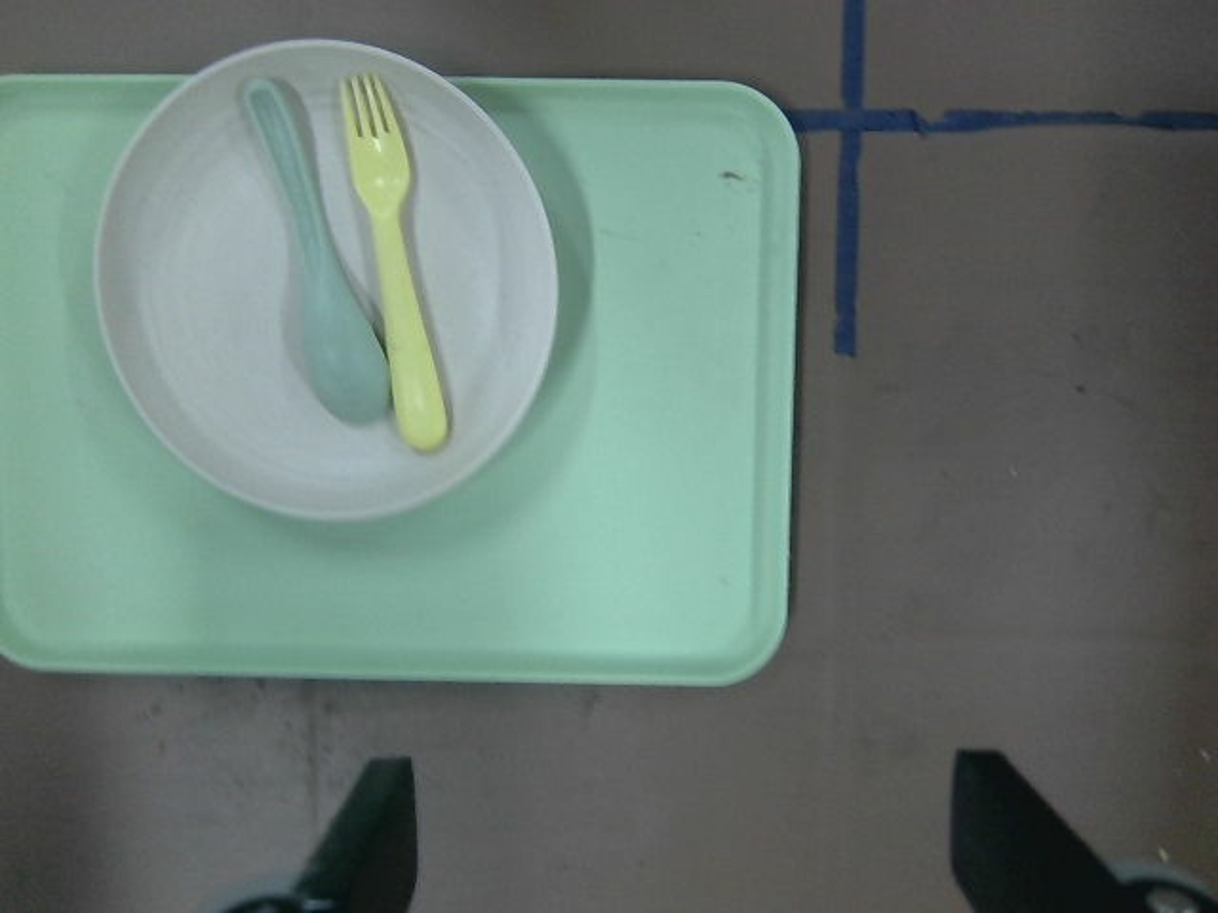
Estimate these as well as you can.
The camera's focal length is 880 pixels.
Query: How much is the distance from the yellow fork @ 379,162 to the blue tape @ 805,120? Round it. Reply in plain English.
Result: The Euclidean distance from the yellow fork @ 379,162 to the blue tape @ 805,120 measures 19 centimeters.
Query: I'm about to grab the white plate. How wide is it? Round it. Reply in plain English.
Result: Side to side, the width of the white plate is about 19 centimeters.
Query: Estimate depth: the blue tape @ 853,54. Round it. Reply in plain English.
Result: The distance between the lens and the blue tape @ 853,54 is 39 centimeters.
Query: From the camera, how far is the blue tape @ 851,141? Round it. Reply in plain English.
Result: Measured from the camera, the blue tape @ 851,141 is 39 centimeters away.
